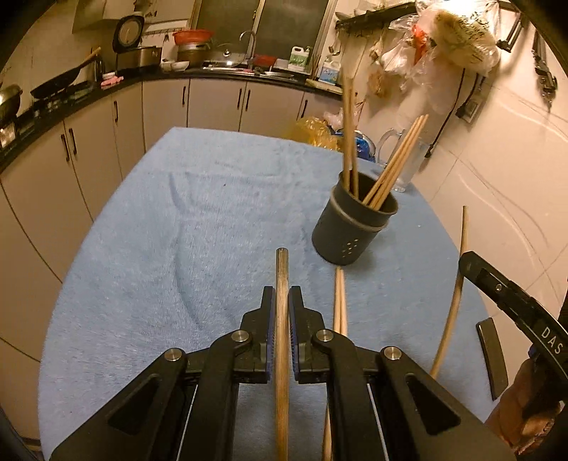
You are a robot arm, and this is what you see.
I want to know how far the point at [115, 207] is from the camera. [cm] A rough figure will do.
It's about 25 centimetres away.
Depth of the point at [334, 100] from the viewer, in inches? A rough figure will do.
Roughly 47 inches.
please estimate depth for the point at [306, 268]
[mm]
265 millimetres from the camera.
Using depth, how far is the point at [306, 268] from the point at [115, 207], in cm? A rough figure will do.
About 29 centimetres, straight-line.
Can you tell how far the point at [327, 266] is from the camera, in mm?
Close to 276 millimetres.
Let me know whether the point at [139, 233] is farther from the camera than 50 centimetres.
No.
